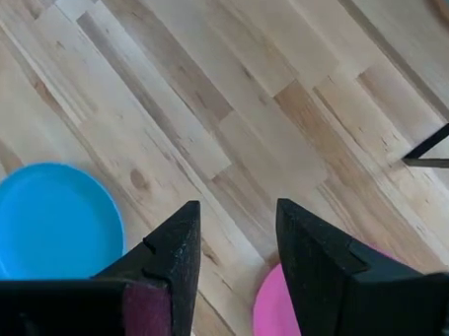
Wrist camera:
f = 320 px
Prompt: I need to line up with the plate near (x=52, y=229). How far sideways? Use a full sentence.
Response: Laterally, the plate near (x=52, y=229) lies away from the gripper tips by 22.2 centimetres to the left.

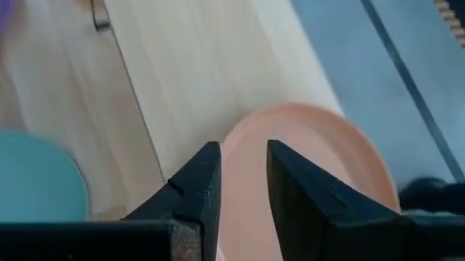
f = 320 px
Prompt: I need to line up with the beige-coloured plate near (x=315, y=132). How far sideways? Use a full sentence.
Response: Laterally, the beige-coloured plate near (x=315, y=132) lies away from the gripper tips by 8.9 centimetres to the right.

